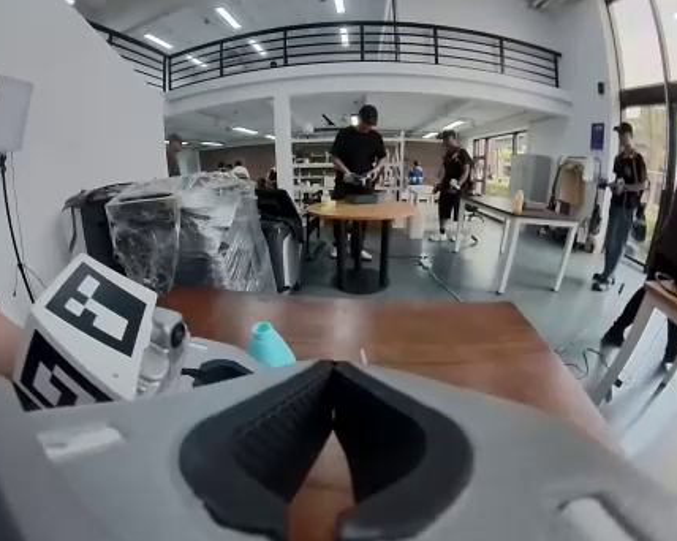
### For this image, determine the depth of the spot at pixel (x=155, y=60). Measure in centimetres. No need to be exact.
About 259 centimetres.

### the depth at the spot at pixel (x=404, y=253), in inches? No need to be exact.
About 114 inches.

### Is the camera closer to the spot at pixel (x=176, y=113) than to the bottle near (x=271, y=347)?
No.

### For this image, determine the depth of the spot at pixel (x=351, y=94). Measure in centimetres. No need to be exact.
About 317 centimetres.

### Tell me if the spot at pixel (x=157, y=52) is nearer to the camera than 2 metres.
No.

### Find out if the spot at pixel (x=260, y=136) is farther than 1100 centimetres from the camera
No.

